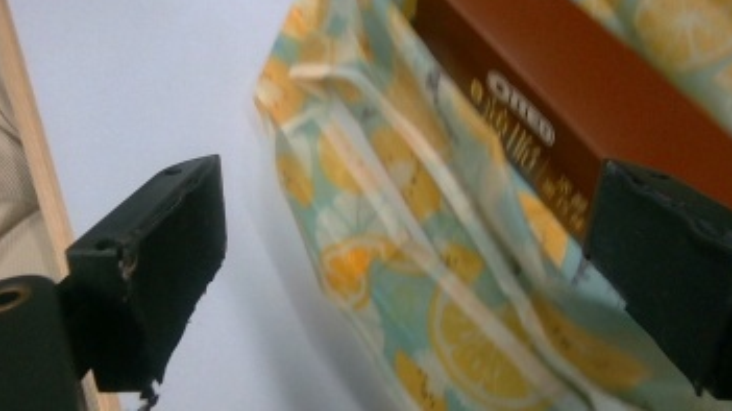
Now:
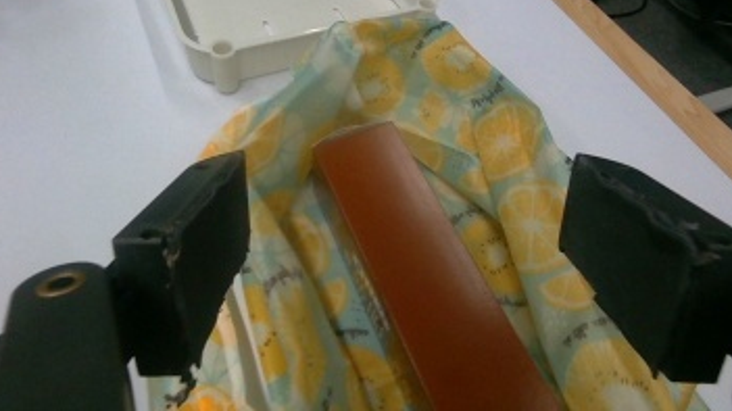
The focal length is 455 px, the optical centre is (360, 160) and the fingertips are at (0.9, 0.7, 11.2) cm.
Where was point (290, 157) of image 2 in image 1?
out of view
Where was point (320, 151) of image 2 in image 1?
out of view
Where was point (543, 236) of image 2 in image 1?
[705, 25]
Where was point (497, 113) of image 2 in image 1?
out of view
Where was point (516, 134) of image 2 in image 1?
out of view
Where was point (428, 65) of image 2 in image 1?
out of view
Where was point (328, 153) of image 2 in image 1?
out of view
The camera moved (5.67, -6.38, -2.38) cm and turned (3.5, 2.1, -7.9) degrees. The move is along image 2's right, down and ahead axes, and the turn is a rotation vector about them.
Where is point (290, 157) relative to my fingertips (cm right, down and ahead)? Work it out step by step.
Same point in image 1: out of view, so can't triangulate
Estimated depth ≈ 23.8 cm
Right of the camera = (x - centre x) · depth / focal length = (290 - 360) · 23.8 / 455 = -3.7 cm
Down from the camera = (y - centre y) · depth / focal length = (157 - 160) · 23.8 / 455 = -0.2 cm
Offset = (right, down, depth) - fingertips = (-3.7, -0.2, 23.8) - (0.9, 0.7, 11.2) = (-4.6, -0.9, 12.6) cm
If I closed now, would that point be between the fingertips? no
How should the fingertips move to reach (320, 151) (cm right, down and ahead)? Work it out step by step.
Same point in image 1: out of view, so can't triangulate
Estimated depth ≈ 24.1 cm
Right of the camera = (x - centre x) · depth / focal length = (320 - 360) · 24.1 / 455 = -2.1 cm
Down from the camera = (y - centre y) · depth / focal length = (151 - 160) · 24.1 / 455 = -0.5 cm
Offset = (right, down, depth) - fingertips = (-2.1, -0.5, 24.1) - (0.9, 0.7, 11.2) = (-3.0, -1.2, 12.9) cm
If I closed now, would that point be between the fingertips? no
